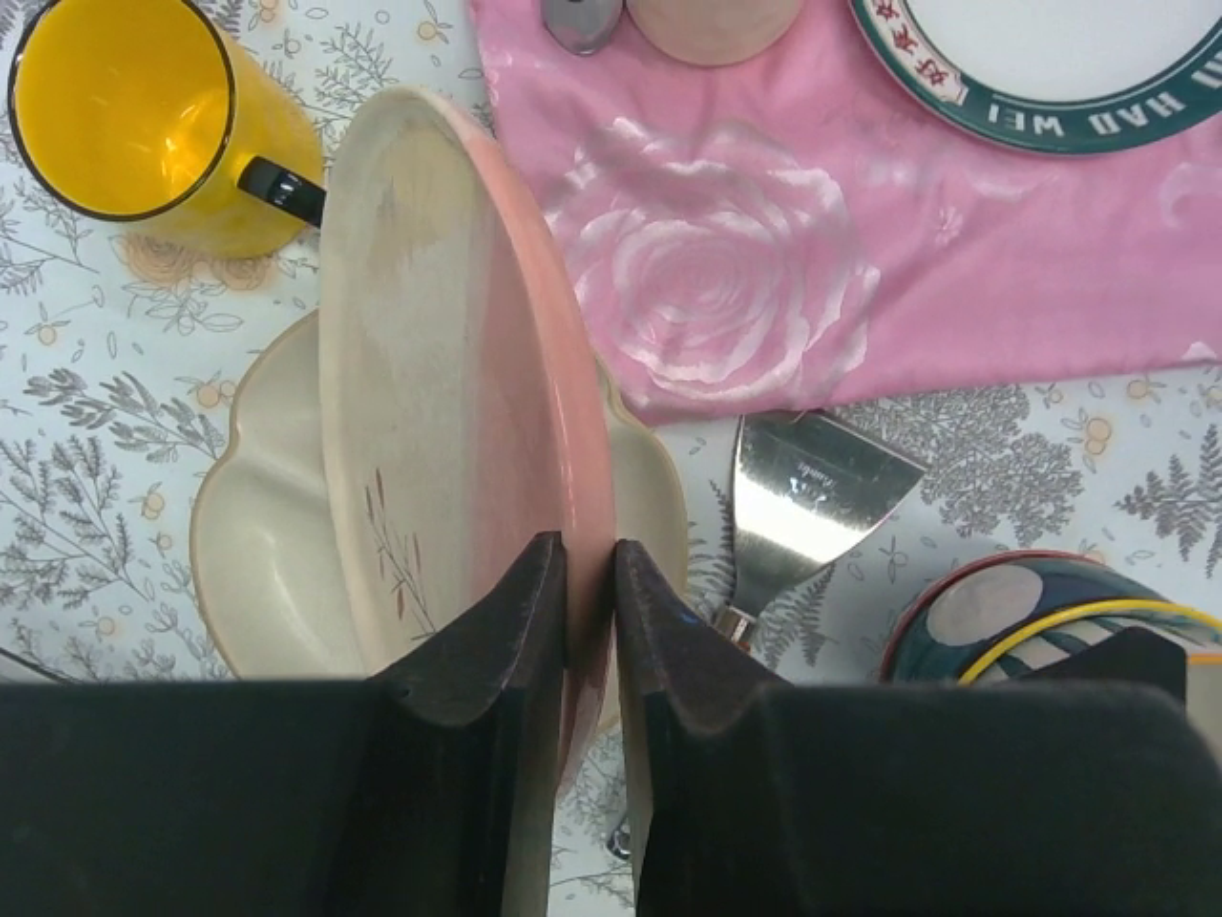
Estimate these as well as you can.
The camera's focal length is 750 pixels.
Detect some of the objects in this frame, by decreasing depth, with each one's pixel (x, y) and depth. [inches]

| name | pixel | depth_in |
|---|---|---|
| metal spatula | [808, 488] | 13.4 |
| yellow enamel mug | [146, 115] | 13.0 |
| pink cloth | [785, 228] | 12.7 |
| cream scalloped bowl | [272, 593] | 12.6 |
| white plate green rim | [1186, 92] | 12.0 |
| colorful patterned bowl | [982, 610] | 10.1 |

